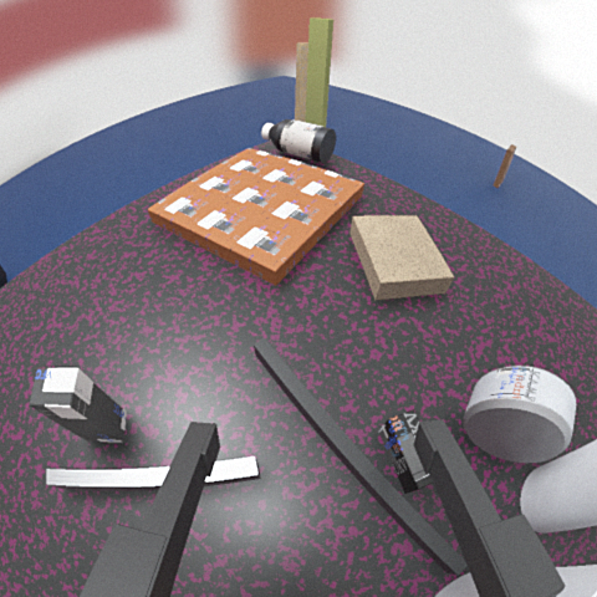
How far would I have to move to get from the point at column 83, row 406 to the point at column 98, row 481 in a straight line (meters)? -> 0.06
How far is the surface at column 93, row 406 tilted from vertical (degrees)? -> 0
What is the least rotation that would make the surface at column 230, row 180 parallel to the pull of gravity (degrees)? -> 90
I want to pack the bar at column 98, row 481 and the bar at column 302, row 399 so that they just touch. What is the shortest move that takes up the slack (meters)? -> 0.05
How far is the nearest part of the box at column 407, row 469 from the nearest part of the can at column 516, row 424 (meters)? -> 0.03
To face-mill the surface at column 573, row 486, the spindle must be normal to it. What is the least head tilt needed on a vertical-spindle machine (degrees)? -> 90
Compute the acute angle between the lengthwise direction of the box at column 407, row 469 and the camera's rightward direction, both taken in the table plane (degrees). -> 73
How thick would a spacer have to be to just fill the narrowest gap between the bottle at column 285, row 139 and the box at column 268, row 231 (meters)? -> 0.03
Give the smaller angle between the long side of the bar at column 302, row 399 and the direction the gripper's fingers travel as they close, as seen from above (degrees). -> 52
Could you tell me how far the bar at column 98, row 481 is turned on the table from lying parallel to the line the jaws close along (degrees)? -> 13
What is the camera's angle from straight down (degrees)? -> 40
